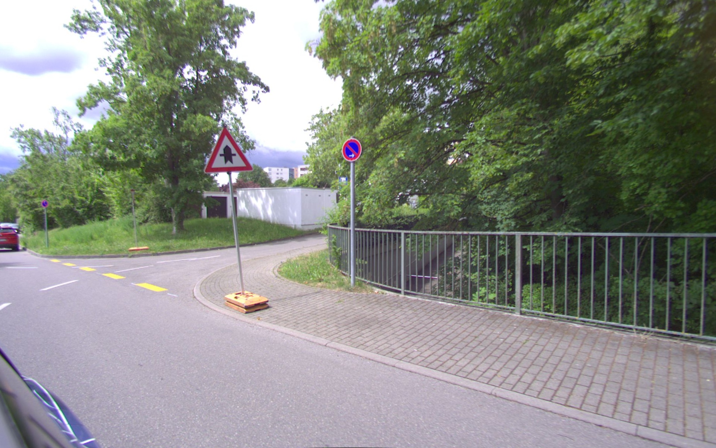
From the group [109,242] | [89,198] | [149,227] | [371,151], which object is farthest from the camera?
[89,198]

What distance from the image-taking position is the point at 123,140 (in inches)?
765

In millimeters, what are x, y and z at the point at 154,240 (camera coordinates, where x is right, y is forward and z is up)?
(-10943, 20553, -928)

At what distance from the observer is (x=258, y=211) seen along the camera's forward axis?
27.0 meters

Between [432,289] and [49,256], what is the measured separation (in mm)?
19056

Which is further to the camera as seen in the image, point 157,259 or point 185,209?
point 185,209

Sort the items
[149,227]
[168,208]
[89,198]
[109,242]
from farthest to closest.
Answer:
[89,198] → [168,208] → [149,227] → [109,242]

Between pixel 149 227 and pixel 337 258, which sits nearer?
pixel 337 258

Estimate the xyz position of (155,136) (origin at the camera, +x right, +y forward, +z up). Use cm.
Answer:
(-1109, 2094, 469)

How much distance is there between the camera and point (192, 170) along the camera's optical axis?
2118cm

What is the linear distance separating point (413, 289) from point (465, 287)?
7932 mm

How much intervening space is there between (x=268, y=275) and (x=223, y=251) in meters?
9.22

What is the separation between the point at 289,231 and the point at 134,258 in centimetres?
1000

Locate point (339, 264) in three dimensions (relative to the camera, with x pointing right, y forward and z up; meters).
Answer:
(-0.30, 8.89, -0.96)

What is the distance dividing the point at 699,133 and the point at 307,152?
126 ft

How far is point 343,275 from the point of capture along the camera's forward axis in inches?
321

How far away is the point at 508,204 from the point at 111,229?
930 inches

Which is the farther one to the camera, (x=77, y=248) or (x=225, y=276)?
(x=77, y=248)

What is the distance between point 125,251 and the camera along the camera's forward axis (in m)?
17.8

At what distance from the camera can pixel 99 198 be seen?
34733 mm

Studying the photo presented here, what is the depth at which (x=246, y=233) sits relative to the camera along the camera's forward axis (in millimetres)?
22048

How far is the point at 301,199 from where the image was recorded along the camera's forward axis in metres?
25.2

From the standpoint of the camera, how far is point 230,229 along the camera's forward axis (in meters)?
22.6
